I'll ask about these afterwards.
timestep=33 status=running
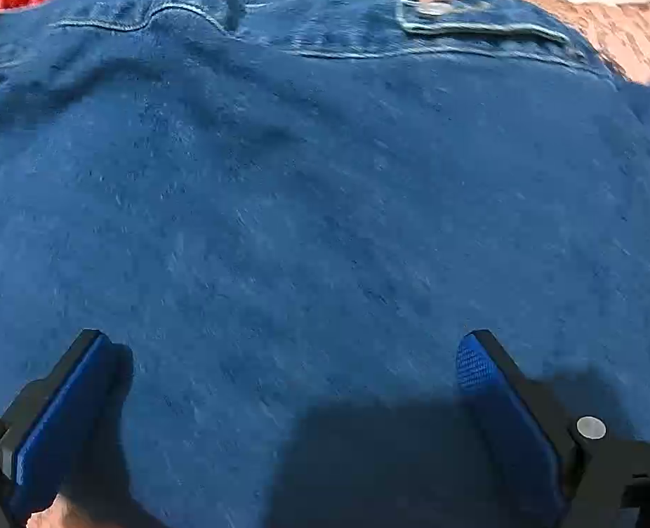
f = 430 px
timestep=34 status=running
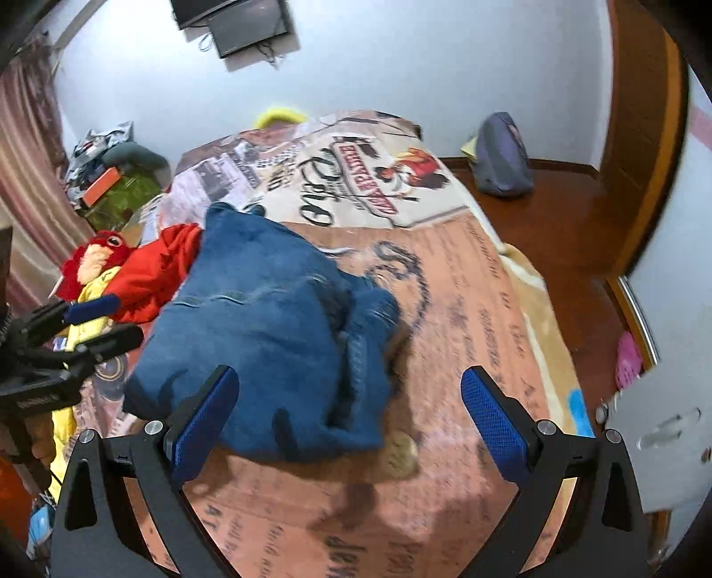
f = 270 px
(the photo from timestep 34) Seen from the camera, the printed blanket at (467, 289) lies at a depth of 282 mm.
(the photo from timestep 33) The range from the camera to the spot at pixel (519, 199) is 132 mm.
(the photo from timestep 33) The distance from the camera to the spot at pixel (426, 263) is 125 mm.
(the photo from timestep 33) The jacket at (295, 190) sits 131 mm from the camera.
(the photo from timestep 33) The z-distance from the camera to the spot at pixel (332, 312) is 118 mm.
